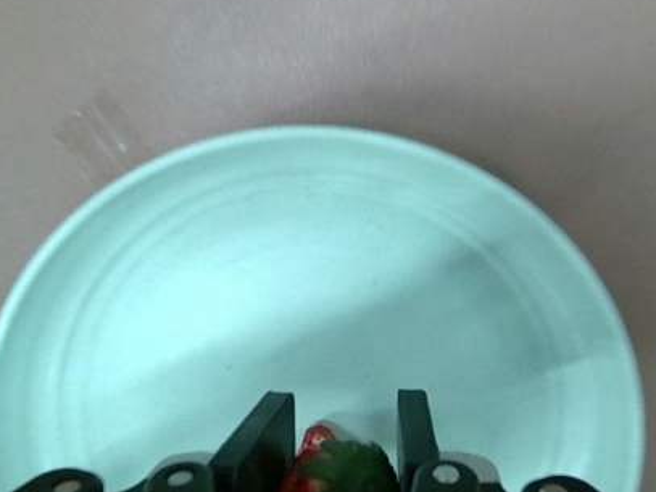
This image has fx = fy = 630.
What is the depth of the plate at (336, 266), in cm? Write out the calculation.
Actual span: about 17.9 cm
Edges: (0, 313), (619, 319)
Apparent span = sqrt((619 - 0)^2 + (319 - 313)^2) = 619 px
Distance = focal length * actual span / apparent span = 630 * 17.9 / 619 = 18.2 cm
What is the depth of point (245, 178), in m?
0.186
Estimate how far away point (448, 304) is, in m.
0.199
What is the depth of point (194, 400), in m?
0.203
